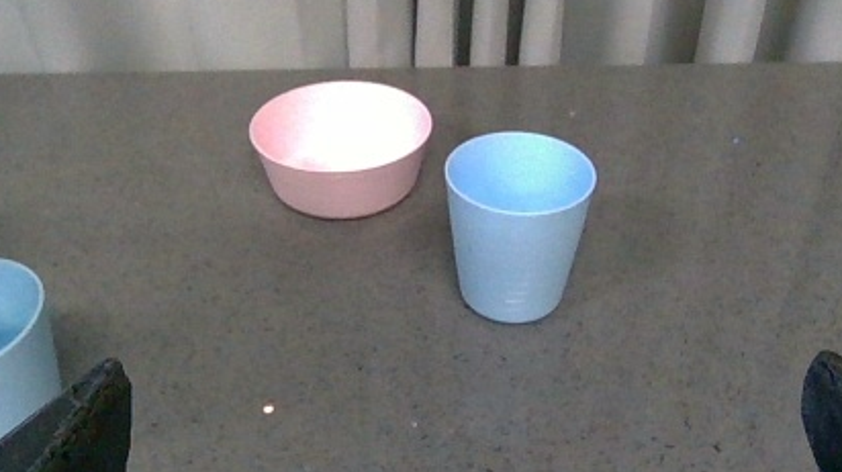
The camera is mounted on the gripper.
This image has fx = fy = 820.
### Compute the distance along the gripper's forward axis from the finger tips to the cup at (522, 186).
321 mm

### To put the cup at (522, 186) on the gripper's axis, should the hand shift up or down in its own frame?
down

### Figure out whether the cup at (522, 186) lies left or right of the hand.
right

